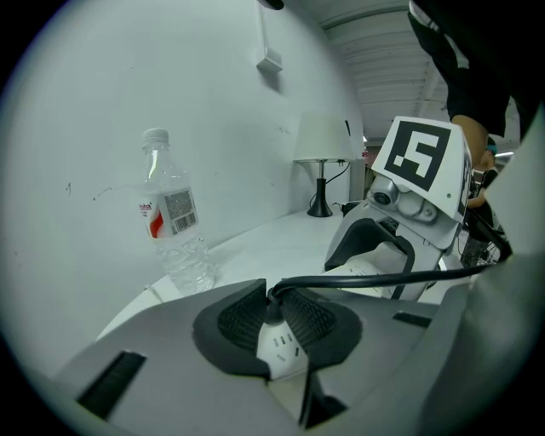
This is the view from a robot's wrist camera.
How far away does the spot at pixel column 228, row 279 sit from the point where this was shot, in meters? I'd estimate 0.193m.
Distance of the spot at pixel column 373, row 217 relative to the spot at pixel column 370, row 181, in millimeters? Around 1803mm.
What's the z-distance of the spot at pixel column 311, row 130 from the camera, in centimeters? Around 32.8cm.
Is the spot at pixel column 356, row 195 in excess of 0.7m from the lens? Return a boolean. true
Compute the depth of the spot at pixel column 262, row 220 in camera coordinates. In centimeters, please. About 40.9cm from the camera.
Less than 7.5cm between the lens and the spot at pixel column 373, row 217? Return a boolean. false
